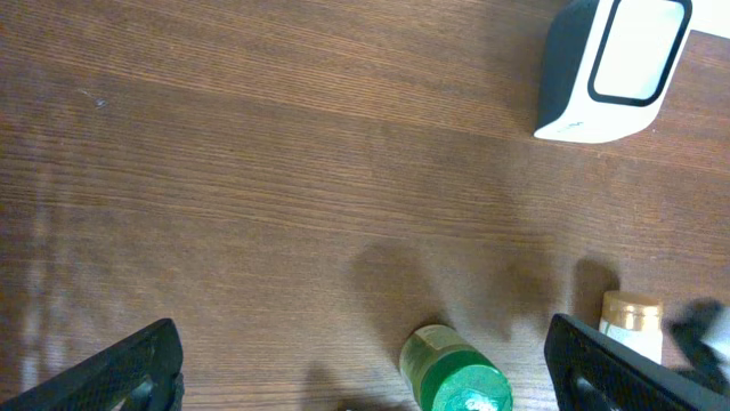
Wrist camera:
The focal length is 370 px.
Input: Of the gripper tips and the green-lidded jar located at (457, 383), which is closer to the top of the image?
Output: the gripper tips
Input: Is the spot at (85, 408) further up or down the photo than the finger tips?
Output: down
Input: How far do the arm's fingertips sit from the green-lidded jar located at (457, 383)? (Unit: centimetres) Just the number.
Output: 21.1
